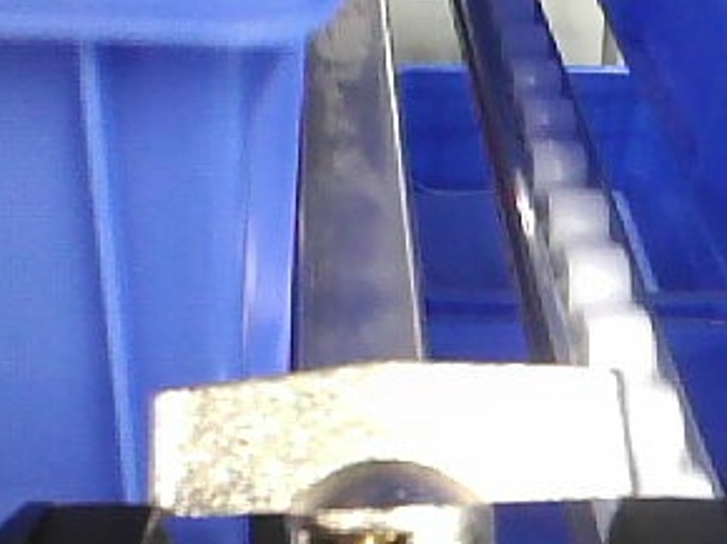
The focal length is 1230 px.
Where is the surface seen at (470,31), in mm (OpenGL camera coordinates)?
(53, 121, -601)

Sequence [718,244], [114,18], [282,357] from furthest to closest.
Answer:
1. [718,244]
2. [282,357]
3. [114,18]

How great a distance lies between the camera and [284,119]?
0.26 meters

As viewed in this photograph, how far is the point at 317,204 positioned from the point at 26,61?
0.20m

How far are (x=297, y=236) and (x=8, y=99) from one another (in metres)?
0.17

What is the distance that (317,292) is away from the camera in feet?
1.24

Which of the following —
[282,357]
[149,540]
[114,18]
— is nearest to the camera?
[149,540]

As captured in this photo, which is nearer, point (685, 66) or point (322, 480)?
point (322, 480)

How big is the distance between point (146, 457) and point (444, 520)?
0.589ft

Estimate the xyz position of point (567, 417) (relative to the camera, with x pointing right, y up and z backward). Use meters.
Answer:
(0.019, -0.013, -0.112)

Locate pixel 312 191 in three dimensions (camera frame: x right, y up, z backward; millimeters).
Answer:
(-18, 28, -414)

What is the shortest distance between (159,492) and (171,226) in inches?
5.19

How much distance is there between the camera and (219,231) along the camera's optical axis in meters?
0.24

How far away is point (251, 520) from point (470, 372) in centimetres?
20.3

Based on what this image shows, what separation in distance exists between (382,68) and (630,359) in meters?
0.17

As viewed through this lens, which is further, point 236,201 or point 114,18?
point 236,201

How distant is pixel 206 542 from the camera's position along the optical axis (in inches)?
11.82

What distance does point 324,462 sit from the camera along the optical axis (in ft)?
0.36

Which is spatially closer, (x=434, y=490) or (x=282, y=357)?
(x=434, y=490)

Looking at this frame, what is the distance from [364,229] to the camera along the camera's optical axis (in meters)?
0.40

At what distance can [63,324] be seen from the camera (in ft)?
0.85

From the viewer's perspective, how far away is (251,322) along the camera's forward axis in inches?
10.74

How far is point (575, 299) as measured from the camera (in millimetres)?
413
